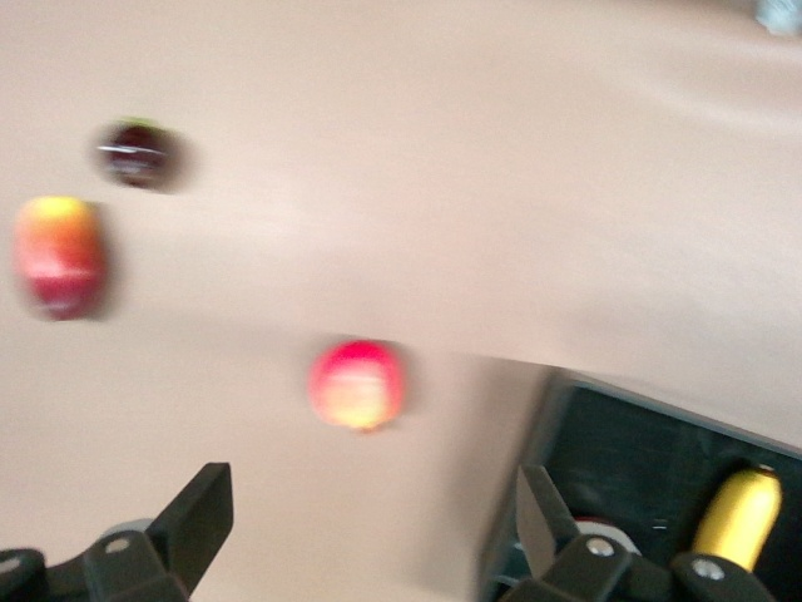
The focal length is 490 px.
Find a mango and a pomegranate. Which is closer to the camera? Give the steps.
Mango: at (57, 255), depth ≈ 45.0 cm
Pomegranate: at (357, 384), depth ≈ 40.7 cm
Compare the depths: 40.7 < 45.0
Closer: pomegranate
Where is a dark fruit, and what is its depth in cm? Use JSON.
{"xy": [138, 153], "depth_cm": 43.5}
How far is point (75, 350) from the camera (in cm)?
51.1
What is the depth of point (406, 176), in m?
0.455
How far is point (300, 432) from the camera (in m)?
0.491
